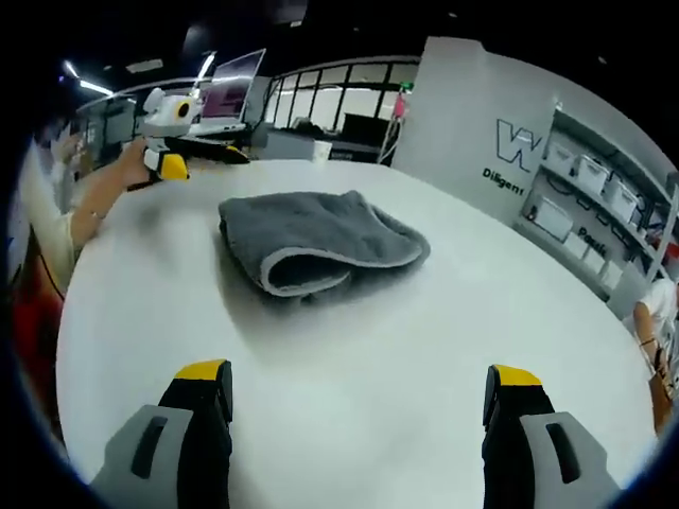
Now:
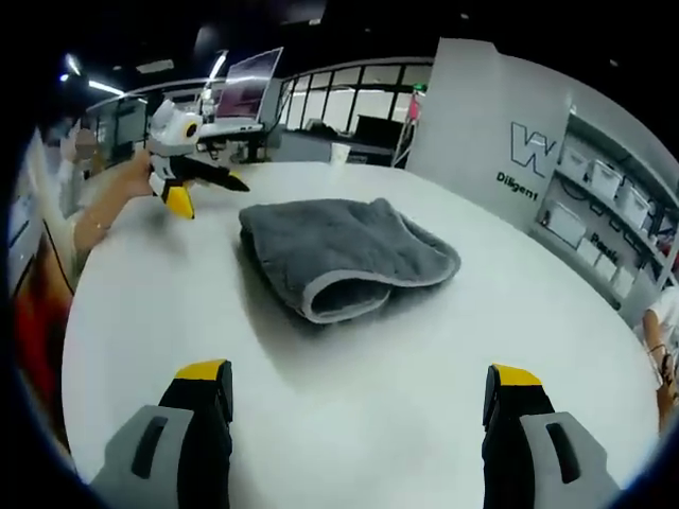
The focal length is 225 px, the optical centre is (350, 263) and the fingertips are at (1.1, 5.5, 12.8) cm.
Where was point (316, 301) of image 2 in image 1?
[273, 278]
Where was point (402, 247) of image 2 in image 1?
[369, 234]
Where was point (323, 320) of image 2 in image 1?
[282, 293]
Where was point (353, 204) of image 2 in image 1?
[324, 195]
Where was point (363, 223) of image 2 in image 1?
[332, 213]
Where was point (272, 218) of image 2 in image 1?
[246, 210]
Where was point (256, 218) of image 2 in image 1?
[231, 210]
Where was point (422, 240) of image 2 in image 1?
[392, 228]
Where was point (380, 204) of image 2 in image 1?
[352, 195]
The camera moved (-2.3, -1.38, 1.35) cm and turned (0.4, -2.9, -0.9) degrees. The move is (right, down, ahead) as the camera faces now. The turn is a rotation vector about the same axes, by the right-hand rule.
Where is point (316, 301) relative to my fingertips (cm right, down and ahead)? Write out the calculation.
In image 1: (273, 278)
Lens distortion: too large to triangulate
Depth by eye ≈ 14.5 cm
Right of the camera = (x - centre x) * depth / focal length = (316 - 350) * 14.5 / 225 = -2.2 cm
Down from the camera = (y - centre y) * depth / focal length = (301 - 263) * 14.5 / 225 = 2.4 cm
Offset = (right, down, depth) - fingertips = (-2.2, 2.4, 14.5) - (1.1, 5.5, 12.8) = (-3.3, -3.1, 1.7) cm
Between the fingers? no
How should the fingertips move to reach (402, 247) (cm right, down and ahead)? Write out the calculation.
In image 1: (369, 234)
Lens distortion: small
Corrected for the turn = (369, 234) rotated by (-0.4, 2.9, 0.9) degrees = (381, 236)
Disparity in x = 381 - 402 = -21 px
Pixels from centre = 381 - 350 = 31 px
Depth = (focal length * move right - pixels from centre * move ahead) / disparity = (225 * (-2.3) - 31 * 1.35) / (-21) = (-517.5 - 41.85) / (-21) = -559.35 / (-21) = 26.6 cm
Right of the camera ≈ 6.3 cm
Down from the camera ≈ -2.0 cm
Offset = (right, down, depth) - fingertips = (6.3, -2.0, 26.6) - (1.1, 5.5, 12.8) = (5.2, -7.5, 13.8) cm
Between the fingers? no
